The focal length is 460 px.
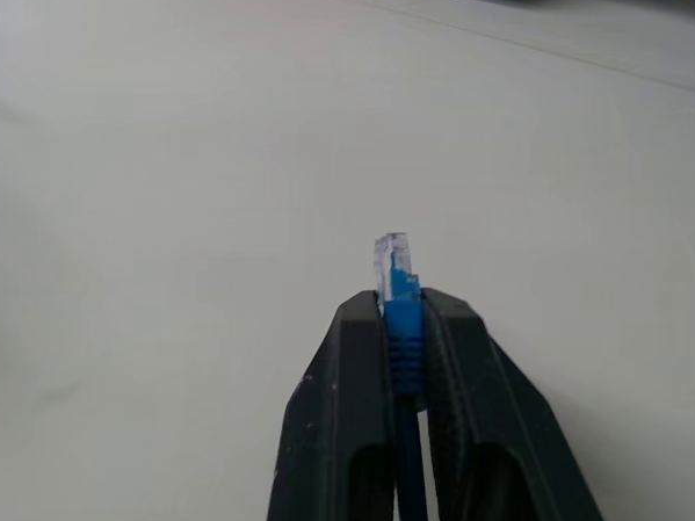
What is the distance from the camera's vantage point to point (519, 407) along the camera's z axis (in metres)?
0.062

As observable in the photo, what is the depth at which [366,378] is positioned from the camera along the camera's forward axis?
0.213 feet

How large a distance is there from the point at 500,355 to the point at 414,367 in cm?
1.7

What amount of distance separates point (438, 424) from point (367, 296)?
0.029 metres

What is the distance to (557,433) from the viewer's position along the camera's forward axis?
0.060m

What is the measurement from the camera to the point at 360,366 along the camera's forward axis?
6.7 centimetres

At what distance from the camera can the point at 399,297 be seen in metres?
0.086

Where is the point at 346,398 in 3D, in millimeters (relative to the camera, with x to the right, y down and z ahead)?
(0, 19, 62)

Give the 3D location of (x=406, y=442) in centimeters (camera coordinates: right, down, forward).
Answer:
(1.0, 3.1, 7.7)

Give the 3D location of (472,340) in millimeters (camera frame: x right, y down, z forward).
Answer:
(20, 13, 72)

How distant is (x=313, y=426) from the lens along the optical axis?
0.203ft

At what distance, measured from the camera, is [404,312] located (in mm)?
85

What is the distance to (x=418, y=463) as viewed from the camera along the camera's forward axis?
0.076m

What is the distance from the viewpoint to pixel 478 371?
0.218 feet

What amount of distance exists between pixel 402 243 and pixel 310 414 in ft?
0.157
